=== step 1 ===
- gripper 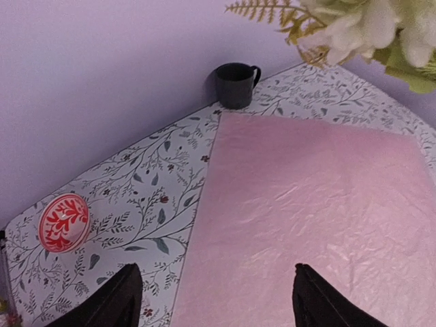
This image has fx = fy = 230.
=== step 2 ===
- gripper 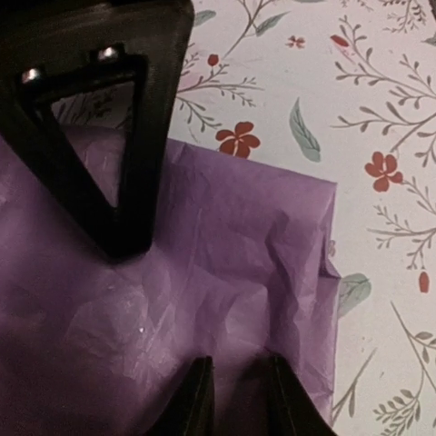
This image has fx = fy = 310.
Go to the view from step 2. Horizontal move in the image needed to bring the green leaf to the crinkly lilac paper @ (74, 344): left.
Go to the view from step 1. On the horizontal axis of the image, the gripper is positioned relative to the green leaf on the right.
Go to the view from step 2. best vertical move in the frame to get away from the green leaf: down
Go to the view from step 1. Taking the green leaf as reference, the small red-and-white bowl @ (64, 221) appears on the left side in the photo.
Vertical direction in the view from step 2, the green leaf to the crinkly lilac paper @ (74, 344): down.
